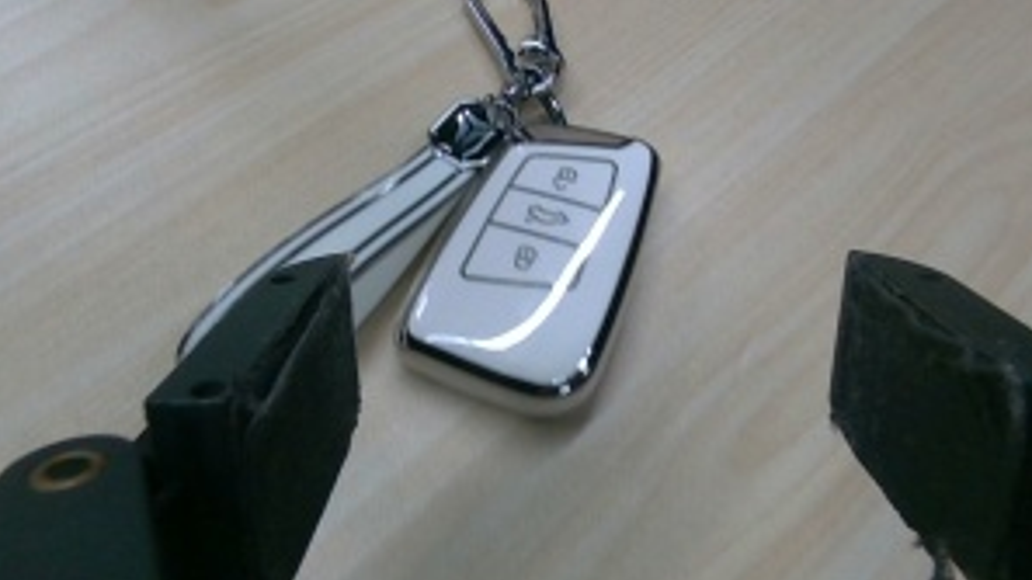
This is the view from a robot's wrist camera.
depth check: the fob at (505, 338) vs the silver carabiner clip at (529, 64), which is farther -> the silver carabiner clip
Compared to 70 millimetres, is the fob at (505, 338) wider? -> nope
